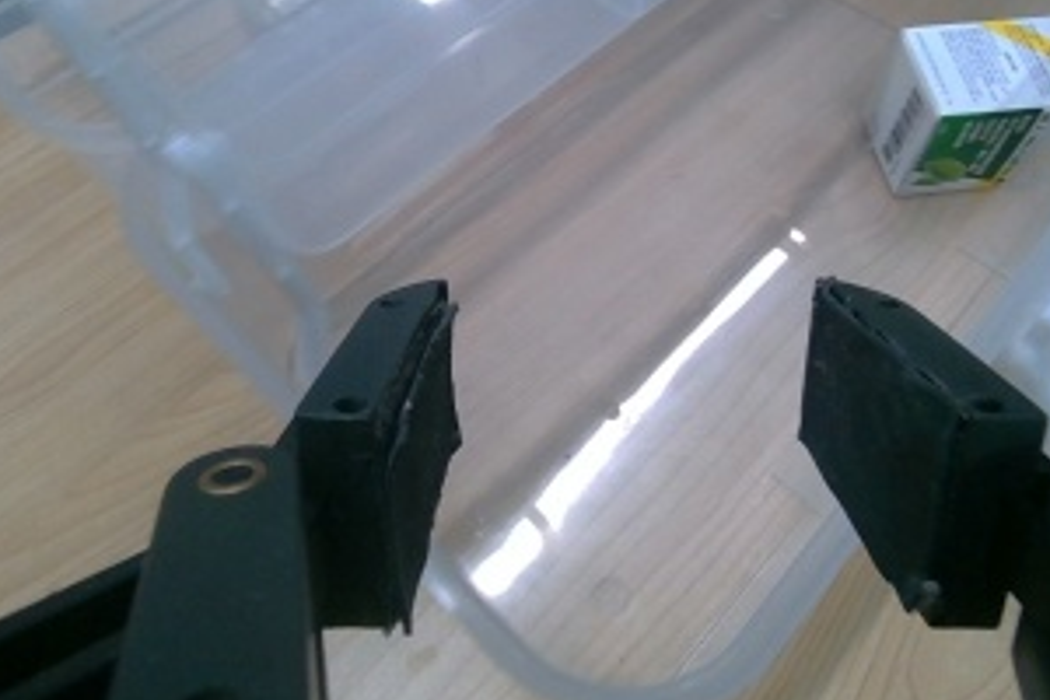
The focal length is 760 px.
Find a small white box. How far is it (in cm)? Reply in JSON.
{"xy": [978, 78], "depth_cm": 26.9}
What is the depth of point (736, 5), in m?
0.37
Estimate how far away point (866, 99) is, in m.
0.33
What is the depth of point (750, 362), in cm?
27.0
